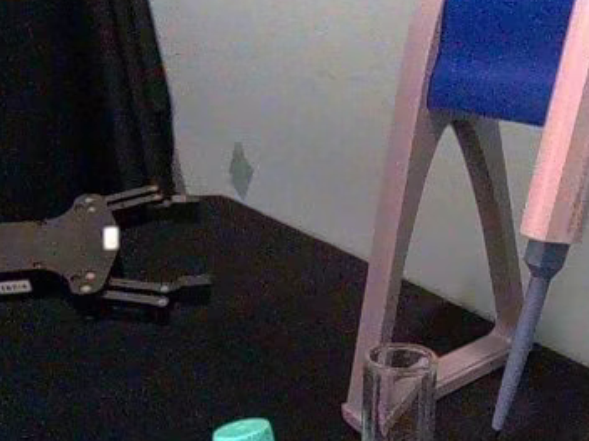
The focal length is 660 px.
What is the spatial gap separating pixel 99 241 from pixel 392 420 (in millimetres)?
308

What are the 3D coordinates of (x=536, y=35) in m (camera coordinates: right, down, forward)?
(0.114, -0.087, 0.307)

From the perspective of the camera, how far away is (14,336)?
1.963 ft

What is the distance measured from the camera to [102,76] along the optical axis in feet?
3.270

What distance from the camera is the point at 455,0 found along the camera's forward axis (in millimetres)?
352

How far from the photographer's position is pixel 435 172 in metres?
0.563

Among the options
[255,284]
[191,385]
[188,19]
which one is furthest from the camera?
[188,19]

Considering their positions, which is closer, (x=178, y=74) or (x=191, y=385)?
(x=191, y=385)

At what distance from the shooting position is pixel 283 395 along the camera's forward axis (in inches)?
18.42

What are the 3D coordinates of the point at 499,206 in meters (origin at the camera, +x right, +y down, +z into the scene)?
(0.136, -0.010, 0.428)

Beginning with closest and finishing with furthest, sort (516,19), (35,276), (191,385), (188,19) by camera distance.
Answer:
1. (516,19)
2. (35,276)
3. (191,385)
4. (188,19)

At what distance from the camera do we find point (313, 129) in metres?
0.712

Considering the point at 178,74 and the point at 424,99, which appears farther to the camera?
the point at 178,74

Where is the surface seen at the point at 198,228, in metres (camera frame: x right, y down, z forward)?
(-0.116, 0.011, 0.831)

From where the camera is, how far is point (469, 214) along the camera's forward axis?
539 millimetres

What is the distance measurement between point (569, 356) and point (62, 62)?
0.817 meters

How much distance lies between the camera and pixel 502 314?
0.475 m

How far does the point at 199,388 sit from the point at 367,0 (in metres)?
0.356

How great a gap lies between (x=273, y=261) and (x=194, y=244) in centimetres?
11.7

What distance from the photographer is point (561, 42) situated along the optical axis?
0.295 metres

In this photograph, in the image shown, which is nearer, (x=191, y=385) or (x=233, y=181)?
(x=191, y=385)

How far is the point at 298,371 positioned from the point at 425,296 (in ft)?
0.503

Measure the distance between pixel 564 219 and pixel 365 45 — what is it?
0.376 meters
